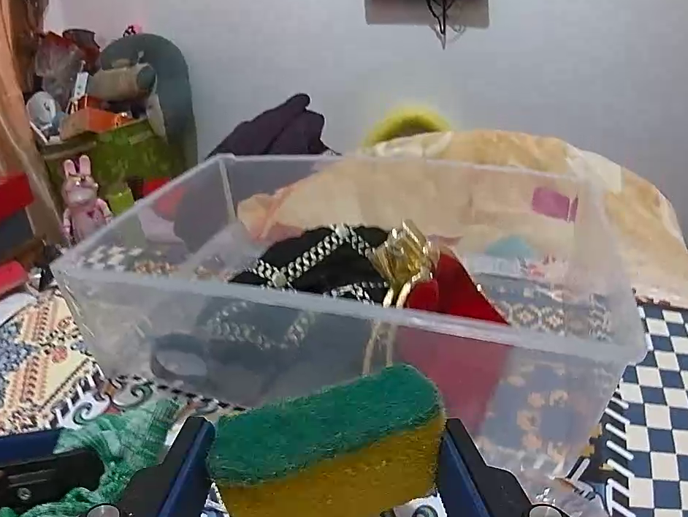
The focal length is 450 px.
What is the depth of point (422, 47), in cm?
129.1
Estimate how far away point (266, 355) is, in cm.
17.8
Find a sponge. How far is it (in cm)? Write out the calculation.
Location: (339, 455)
Edges: (219, 492), (444, 424)
Apparent span = sqrt((444 - 219)^2 + (492 - 424)^2) = 235 px
Physical span: about 5.7 cm
Distance from the camera = focal length * physical span / apparent span = 450 * 5.7 / 235 = 10.9 cm
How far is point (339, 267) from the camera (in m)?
0.245
